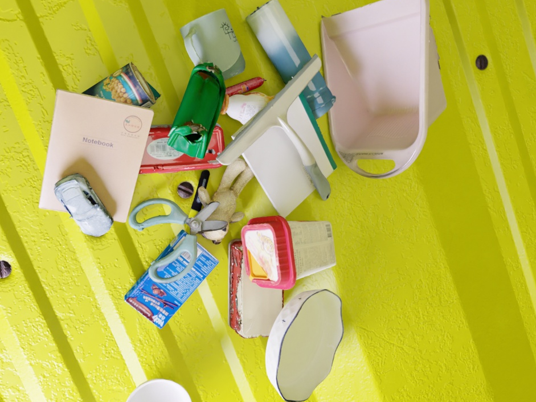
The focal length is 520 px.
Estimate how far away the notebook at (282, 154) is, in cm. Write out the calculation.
Edge pixels: (299, 97), (284, 216)
True size ≈ 21.1 cm
Apparent size = sqrt((299 - 284)^2 + (216 - 97)^2) = 120 px
Distance = focal length * true size / apparent size = 520 * 21.1 / 120 = 91.4 cm
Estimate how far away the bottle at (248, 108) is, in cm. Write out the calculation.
Edge pixels: (227, 97), (273, 97)
True size ≈ 8.0 cm
Apparent size = 273 - 227 = 46 px
Distance = focal length * true size / apparent size = 520 * 8.0 / 46 = 90.4 cm
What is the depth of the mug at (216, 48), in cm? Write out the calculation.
Edge pixels: (200, 16), (227, 79)
True size ≈ 11.3 cm
Apparent size = sqrt((227 - 200)^2 + (79 - 16)^2) = 69 px
Distance = focal length * true size / apparent size = 520 * 11.3 / 69 = 85.2 cm
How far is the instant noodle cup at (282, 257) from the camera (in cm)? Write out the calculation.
Edge pixels: (244, 252), (335, 252)
True size ≈ 14.9 cm
Apparent size = 335 - 244 = 91 px
Distance = focal length * true size / apparent size = 520 * 14.9 / 91 = 85.1 cm
